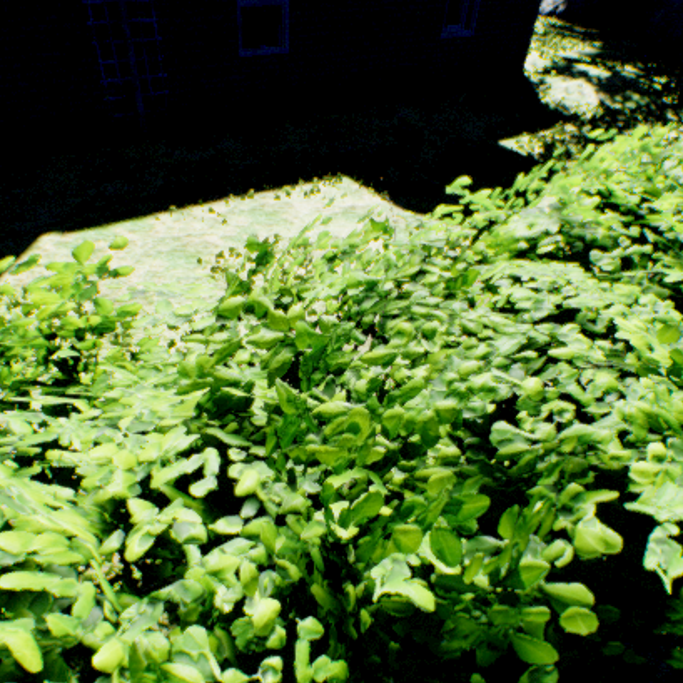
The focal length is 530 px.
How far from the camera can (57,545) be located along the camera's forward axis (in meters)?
1.15

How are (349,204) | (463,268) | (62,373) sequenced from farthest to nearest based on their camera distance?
(349,204)
(463,268)
(62,373)

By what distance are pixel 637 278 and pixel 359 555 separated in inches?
87.9

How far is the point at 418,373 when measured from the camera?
2.08 meters

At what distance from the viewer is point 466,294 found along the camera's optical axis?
265 centimetres

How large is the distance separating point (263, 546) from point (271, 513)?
0.30ft

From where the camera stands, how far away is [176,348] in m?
5.23

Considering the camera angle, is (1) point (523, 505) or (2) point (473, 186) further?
(2) point (473, 186)

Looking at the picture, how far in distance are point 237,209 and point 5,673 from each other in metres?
7.14

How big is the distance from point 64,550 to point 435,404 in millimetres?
1014

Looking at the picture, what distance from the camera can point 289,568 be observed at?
1.23 m

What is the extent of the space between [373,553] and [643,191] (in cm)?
344

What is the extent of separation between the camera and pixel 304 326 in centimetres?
133

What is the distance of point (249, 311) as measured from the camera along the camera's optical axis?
1646 mm

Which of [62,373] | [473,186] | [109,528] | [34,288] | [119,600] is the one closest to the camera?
[119,600]

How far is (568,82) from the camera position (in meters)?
13.5

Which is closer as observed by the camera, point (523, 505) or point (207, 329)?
point (523, 505)

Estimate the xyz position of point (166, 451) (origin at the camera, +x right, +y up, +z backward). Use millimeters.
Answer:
(-532, -338, -1580)

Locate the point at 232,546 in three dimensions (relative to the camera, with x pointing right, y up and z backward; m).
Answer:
(-0.26, -0.49, -1.23)

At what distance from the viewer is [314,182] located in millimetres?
8585

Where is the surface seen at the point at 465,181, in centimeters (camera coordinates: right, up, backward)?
(62, 80, -279)

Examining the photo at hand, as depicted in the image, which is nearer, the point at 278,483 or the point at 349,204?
the point at 278,483

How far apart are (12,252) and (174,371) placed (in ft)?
18.8
